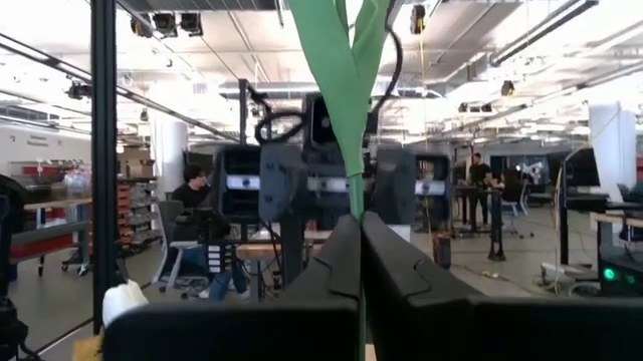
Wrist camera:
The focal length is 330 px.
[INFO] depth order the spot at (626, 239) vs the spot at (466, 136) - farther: spot at (466, 136)
